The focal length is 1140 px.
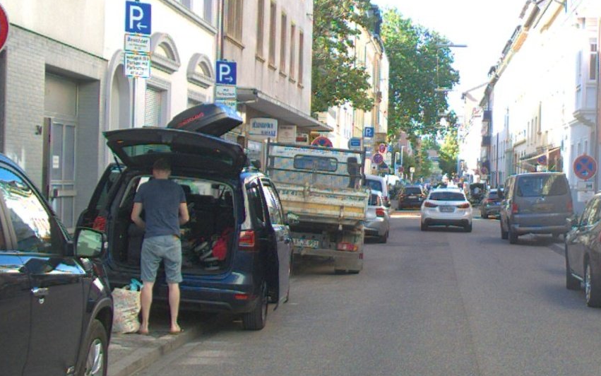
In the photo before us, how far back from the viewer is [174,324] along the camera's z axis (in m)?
11.8

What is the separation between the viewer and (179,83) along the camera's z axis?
25.9 metres

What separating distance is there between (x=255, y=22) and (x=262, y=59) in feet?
4.76

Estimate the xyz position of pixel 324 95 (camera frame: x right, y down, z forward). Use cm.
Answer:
(124, -443, 5780)

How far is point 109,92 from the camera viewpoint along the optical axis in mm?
20485

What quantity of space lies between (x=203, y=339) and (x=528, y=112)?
6615cm

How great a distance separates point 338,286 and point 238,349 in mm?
6749

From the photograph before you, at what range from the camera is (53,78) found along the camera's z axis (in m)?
18.9

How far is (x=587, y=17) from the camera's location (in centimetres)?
4211

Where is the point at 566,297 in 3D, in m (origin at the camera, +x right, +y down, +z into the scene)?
(3.88, 1.53, 16.36)

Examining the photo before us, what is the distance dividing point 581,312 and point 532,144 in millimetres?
58813

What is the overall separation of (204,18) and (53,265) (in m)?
22.2

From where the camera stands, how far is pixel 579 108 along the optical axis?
43739 mm

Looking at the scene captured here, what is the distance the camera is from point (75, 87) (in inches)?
786

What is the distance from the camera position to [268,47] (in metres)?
38.2

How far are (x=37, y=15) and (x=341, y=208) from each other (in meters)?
5.67

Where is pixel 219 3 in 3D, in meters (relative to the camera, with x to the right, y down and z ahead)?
(-2.06, -4.53, 30.00)

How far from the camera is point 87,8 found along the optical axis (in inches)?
750

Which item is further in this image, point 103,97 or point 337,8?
point 337,8
